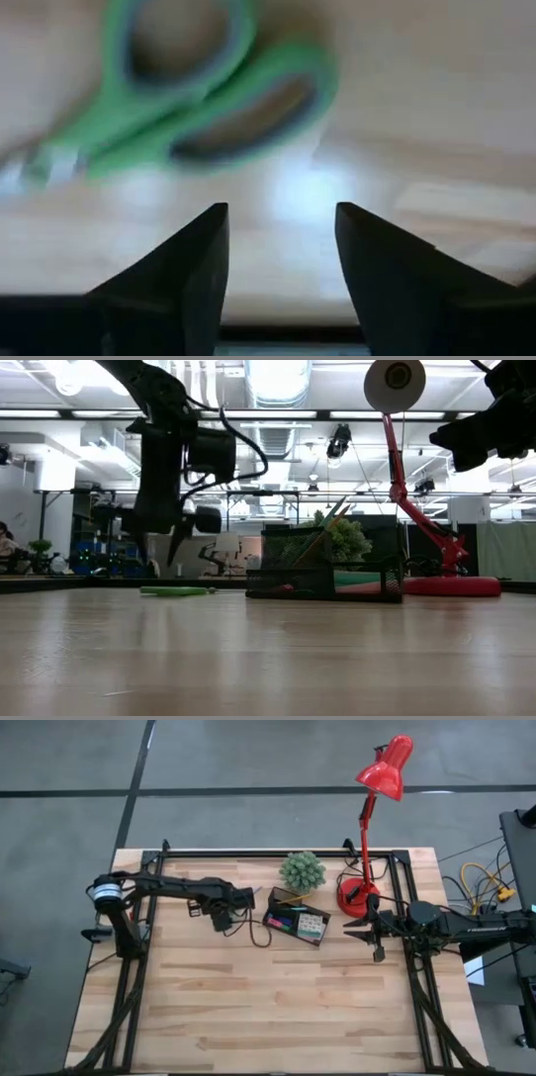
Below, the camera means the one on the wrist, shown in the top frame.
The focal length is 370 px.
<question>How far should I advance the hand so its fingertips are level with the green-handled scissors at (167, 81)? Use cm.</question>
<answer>2.7</answer>
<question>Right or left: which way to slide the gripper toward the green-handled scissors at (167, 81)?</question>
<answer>left</answer>
